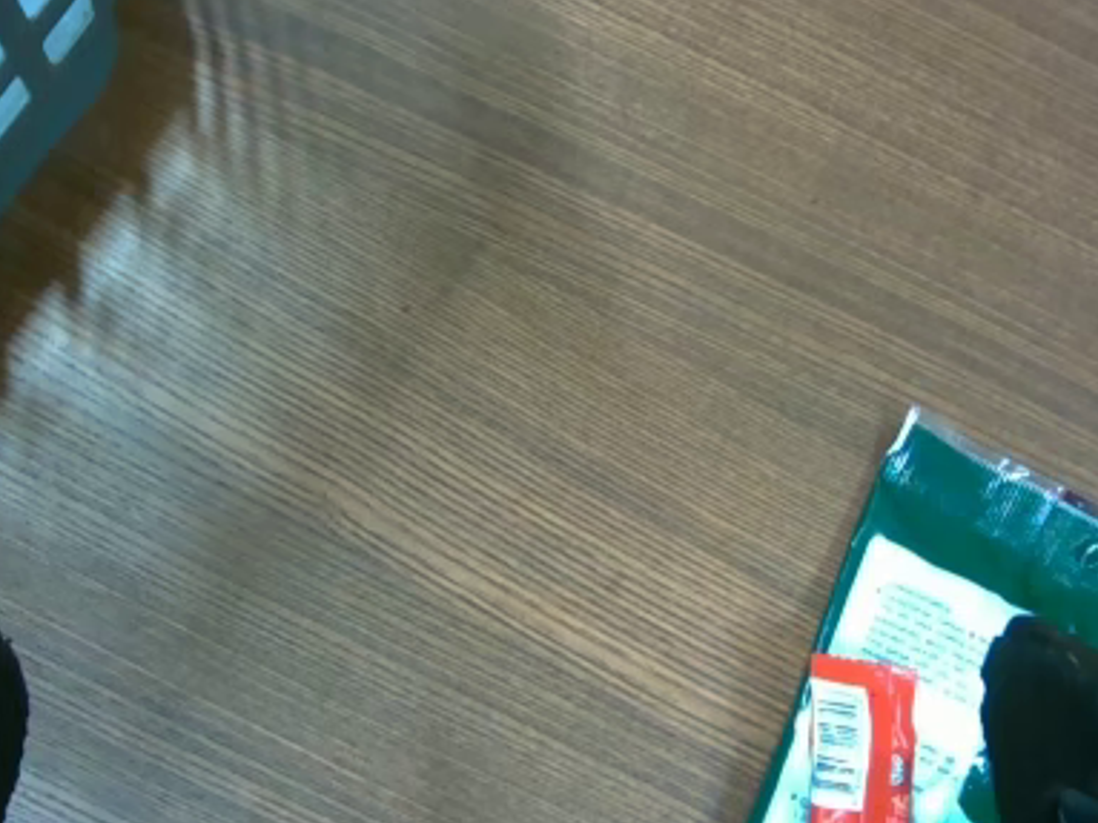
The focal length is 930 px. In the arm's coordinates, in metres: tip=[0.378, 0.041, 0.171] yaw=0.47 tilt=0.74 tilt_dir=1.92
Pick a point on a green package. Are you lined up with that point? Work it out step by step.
Green package: pixel (987, 546)
Where the gripper would land, going straight down: (434, 635)
Error right in the picture ≈ 0.175 m
Error up in the picture ≈ 0.028 m
Picture right, in the arm's axes = (cos(yaw), sin(yaw)) = (cos(0.47), sin(0.47)) = (0.892, 0.453)
Picture up, in the arm's axes = (-sin(yaw), cos(yaw)) = (-0.453, 0.892)
Move = error right * picture right + error up * picture up = 0.175 * (0.892, 0.453) + 0.028 * (-0.453, 0.892) = (0.143, 0.104) m
Goal = tip + move = (0.378, 0.041) + (0.143, 0.104) = (0.521, 0.145) m
Length of the move = sqrt(0.143^2 + 0.104^2) = 0.177 m
Lined up (within 0.02 m)? 0.177 >= 0.02, so no
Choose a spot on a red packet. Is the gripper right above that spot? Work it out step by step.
Red packet: pixel (861, 726)
Where the gripper would land, going straight down: (434, 635)
Error right in the picture ≈ 0.127 m
Error up in the picture ≈ -0.025 m
Picture right, in the arm's axes = (cos(yaw), sin(yaw)) = (cos(0.47), sin(0.47)) = (0.892, 0.453)
Picture up, in the arm's axes = (-sin(yaw), cos(yaw)) = (-0.453, 0.892)
Move = error right * picture right + error up * picture up = 0.127 * (0.892, 0.453) + (-0.025) * (-0.453, 0.892) = (0.125, 0.035) m
Goal = tip + move = (0.378, 0.041) + (0.125, 0.035) = (0.503, 0.076) m
Length of the move = sqrt(0.125^2 + 0.035^2) = 0.130 m
Lined up (within 0.02 m)? 0.130 >= 0.02, so no
